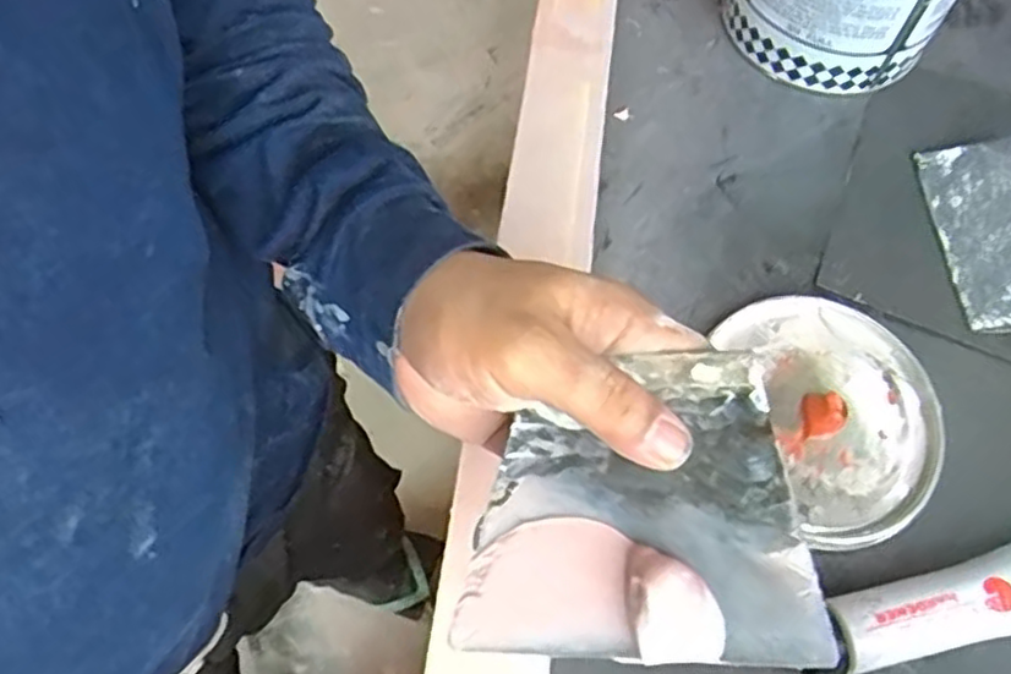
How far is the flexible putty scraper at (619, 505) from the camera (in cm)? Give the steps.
Edge pixels: (449, 639), (838, 639)
True size ≈ 12.7 cm
Apparent size = 838 − 449 = 389 px
Focal length ≈ 800 px
Distance from the camera = focal length × true size ÷ apparent size = 800 × 12.7 ÷ 389 = 26.1 cm
